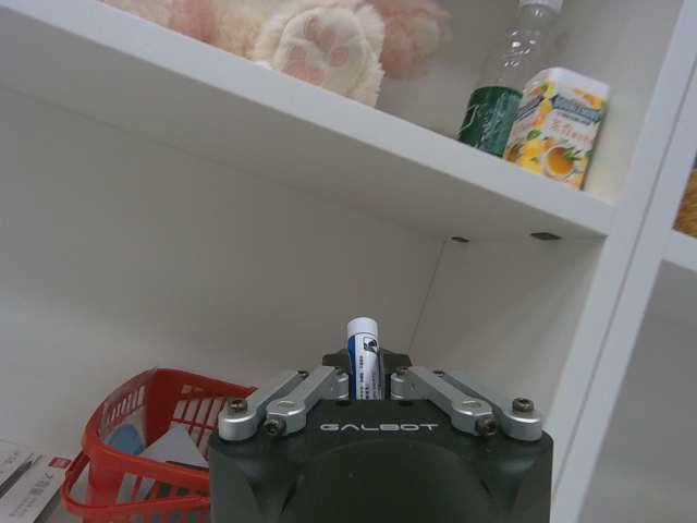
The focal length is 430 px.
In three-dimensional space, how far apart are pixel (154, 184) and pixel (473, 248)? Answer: Approximately 31.4 centimetres
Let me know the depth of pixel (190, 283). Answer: Approximately 42.8 centimetres
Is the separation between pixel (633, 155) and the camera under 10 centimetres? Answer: No
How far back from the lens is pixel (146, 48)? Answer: Approximately 19.3 centimetres
